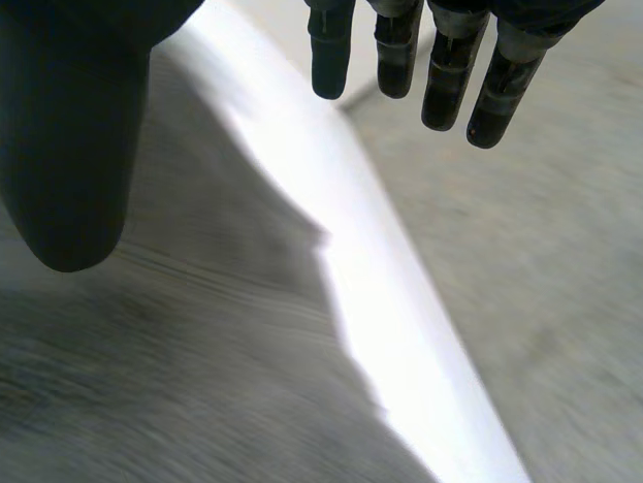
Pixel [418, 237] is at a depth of 718 millimeters.
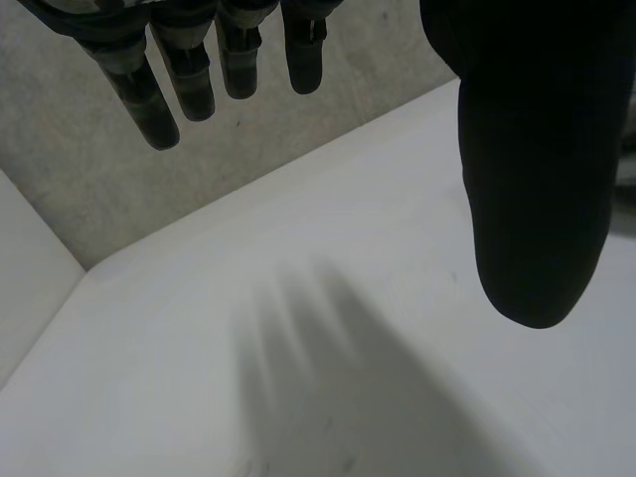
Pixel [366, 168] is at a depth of 523 millimeters.
